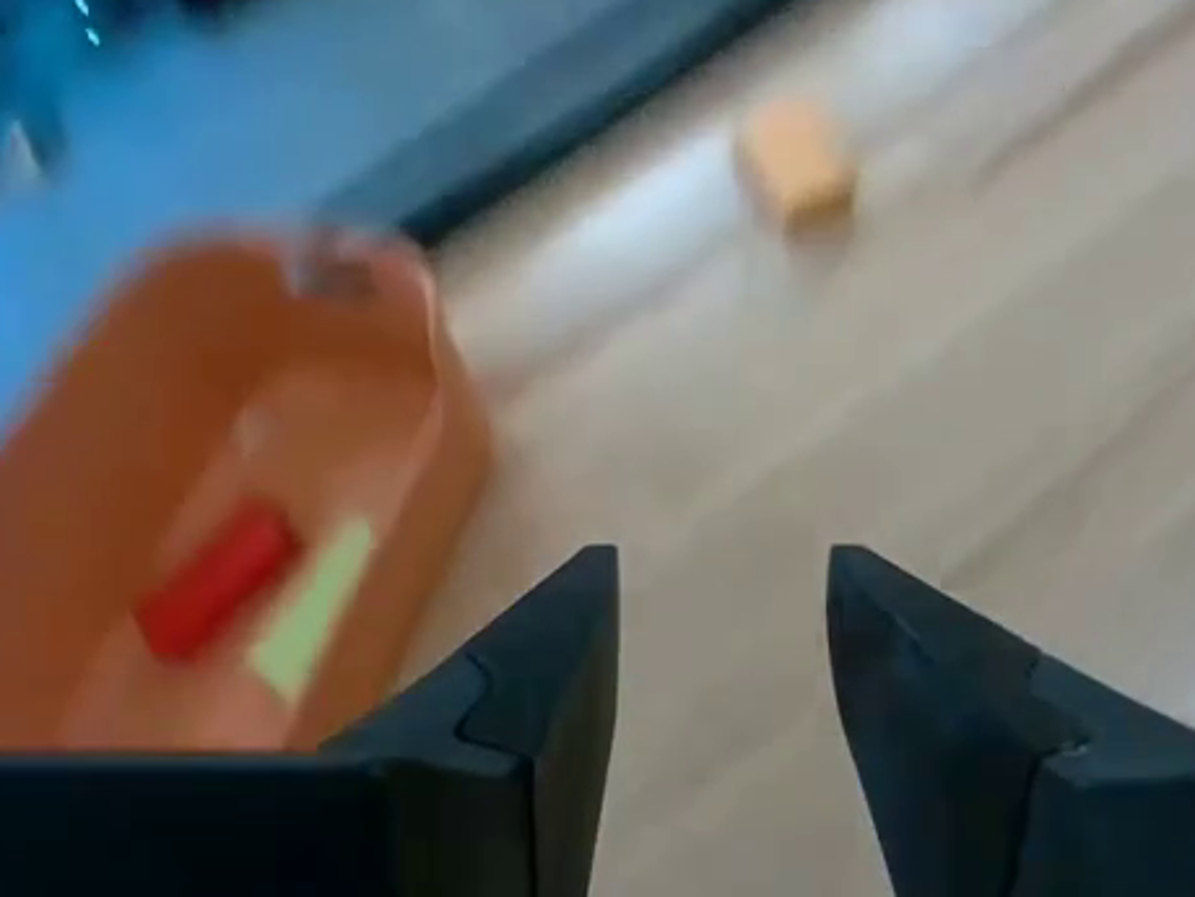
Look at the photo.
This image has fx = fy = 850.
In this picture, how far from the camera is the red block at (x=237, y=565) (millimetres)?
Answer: 312 millimetres
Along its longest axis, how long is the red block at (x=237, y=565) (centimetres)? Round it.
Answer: 7 centimetres
